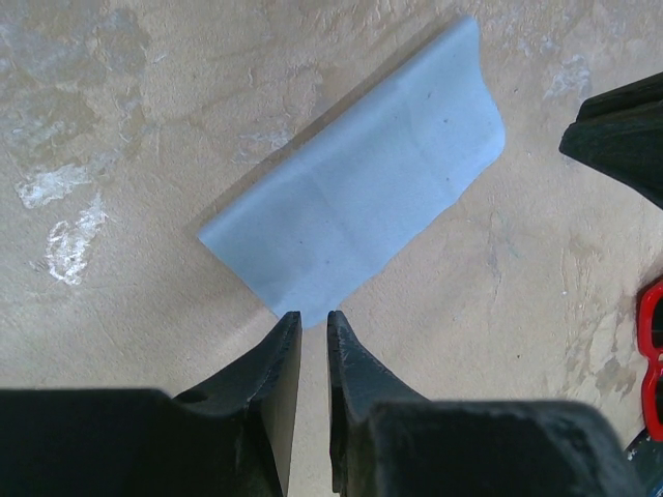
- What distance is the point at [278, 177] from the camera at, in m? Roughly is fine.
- Approximately 0.15 meters.
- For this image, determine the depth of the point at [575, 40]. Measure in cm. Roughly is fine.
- 20 centimeters from the camera.
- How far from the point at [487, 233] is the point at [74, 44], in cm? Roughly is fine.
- I'd say 19 centimeters.
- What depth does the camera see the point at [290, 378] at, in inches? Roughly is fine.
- I'd estimate 4 inches.
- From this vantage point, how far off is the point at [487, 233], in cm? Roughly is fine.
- 21 centimeters, roughly.
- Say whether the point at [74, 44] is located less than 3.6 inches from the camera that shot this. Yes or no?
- No.
